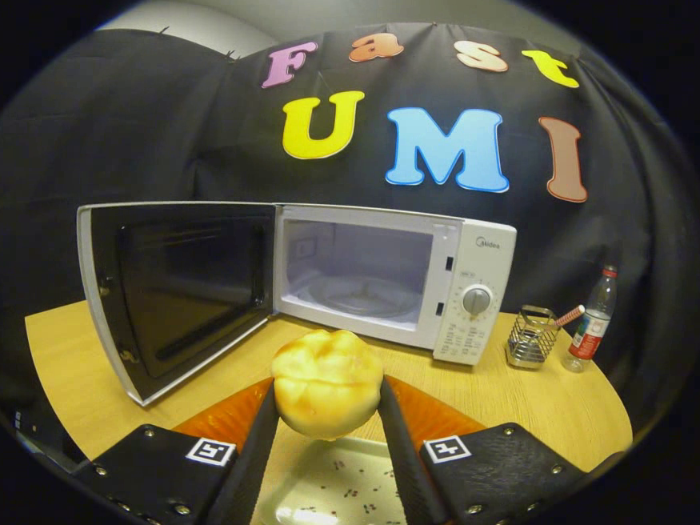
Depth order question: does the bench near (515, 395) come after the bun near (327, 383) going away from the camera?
yep
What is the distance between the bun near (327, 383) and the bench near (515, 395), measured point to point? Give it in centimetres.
34.0 cm
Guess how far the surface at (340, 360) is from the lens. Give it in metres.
0.127 m
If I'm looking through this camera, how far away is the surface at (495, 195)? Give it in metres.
0.603 m
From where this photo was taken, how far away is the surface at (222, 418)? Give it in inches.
3.3 in
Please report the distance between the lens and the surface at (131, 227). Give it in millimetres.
177 mm
